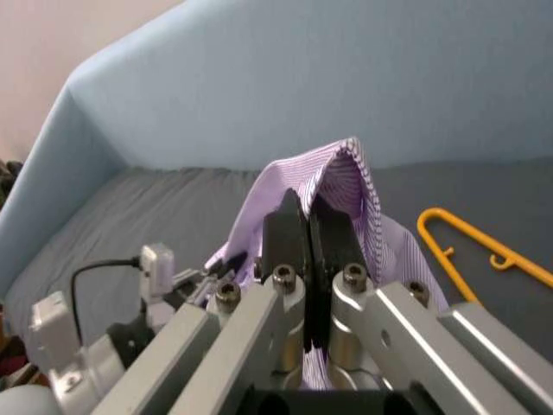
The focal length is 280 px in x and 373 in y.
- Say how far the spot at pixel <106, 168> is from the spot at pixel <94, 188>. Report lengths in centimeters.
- 9.0 centimeters.
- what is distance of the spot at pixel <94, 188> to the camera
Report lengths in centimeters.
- 132.2 centimeters.
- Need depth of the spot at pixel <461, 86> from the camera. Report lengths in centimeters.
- 48.5 centimeters.
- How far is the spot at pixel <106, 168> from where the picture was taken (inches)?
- 53.4 inches.
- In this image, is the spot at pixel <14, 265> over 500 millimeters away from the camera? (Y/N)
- Y.
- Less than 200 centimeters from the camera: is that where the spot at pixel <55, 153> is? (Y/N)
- Y.
